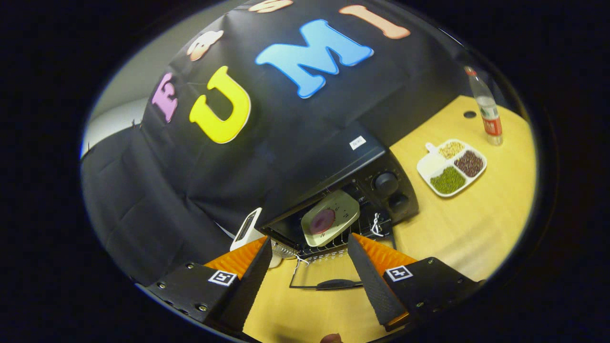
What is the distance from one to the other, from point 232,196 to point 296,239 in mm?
485

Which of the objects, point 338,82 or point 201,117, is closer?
point 338,82

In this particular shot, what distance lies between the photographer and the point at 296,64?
0.37 m

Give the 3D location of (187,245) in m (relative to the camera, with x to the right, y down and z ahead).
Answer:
(-0.843, 0.569, 0.720)

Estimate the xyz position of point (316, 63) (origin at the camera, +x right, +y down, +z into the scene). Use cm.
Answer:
(3.4, -41.0, 36.4)

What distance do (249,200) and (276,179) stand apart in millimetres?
207

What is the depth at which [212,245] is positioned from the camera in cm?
80.8

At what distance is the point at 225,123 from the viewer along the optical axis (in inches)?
20.06

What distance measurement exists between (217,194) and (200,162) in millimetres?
205

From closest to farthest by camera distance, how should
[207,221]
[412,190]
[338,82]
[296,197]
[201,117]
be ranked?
[412,190] → [296,197] → [338,82] → [201,117] → [207,221]

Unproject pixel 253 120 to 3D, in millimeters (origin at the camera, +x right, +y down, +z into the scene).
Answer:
(-193, -226, 502)

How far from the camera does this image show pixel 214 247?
32.06 inches

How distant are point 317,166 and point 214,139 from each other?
0.49m

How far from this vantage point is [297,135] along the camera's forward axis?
51.4 centimetres

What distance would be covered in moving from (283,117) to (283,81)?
0.488ft

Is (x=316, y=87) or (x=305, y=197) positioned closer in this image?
(x=305, y=197)

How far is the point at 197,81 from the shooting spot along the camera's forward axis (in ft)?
1.38

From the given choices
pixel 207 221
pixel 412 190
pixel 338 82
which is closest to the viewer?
pixel 412 190

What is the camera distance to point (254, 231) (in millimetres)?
416

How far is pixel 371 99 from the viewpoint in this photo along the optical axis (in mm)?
404

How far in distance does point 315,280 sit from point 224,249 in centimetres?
86.0

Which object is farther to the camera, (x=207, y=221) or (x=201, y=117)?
(x=207, y=221)

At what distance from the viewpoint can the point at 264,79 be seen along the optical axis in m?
0.42
